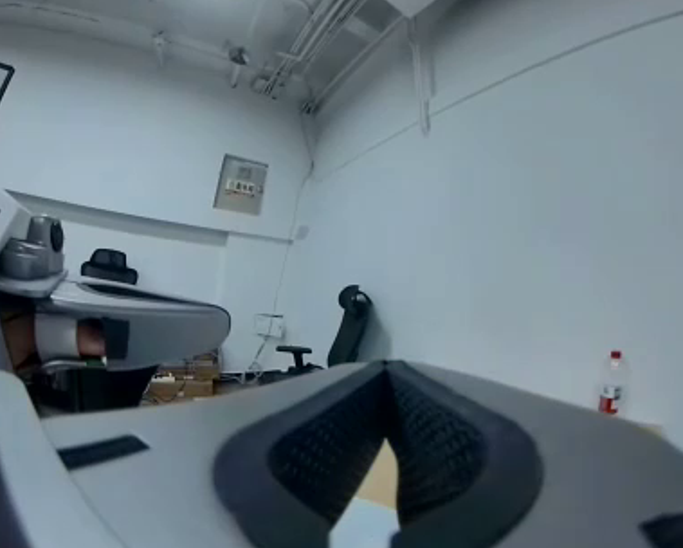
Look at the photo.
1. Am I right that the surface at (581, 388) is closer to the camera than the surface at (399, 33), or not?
Yep
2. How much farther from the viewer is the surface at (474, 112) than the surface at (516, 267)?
Just about 6.8 in.
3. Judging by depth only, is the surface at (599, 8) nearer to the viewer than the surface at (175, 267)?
Yep
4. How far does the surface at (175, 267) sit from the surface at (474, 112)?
About 111.3 in.
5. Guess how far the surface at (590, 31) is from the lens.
About 21.5 in from the camera.
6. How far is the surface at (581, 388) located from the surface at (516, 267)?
I'd say 19.9 in.
